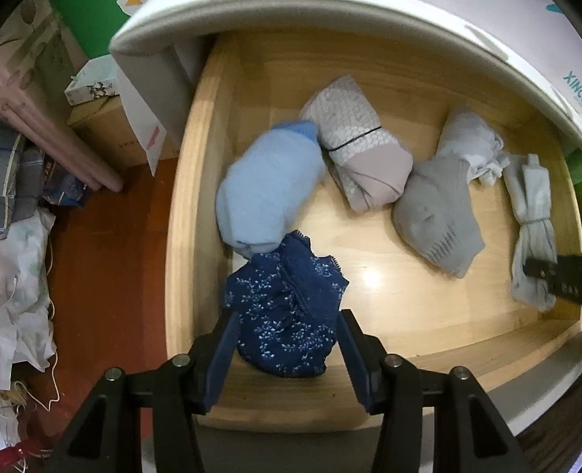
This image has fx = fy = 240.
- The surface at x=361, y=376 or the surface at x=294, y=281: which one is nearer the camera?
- the surface at x=361, y=376
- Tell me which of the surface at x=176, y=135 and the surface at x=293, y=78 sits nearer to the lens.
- the surface at x=176, y=135
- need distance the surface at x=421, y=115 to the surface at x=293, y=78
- 0.141 metres
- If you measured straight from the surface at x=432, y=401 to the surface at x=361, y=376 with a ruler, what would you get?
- 0.030 metres
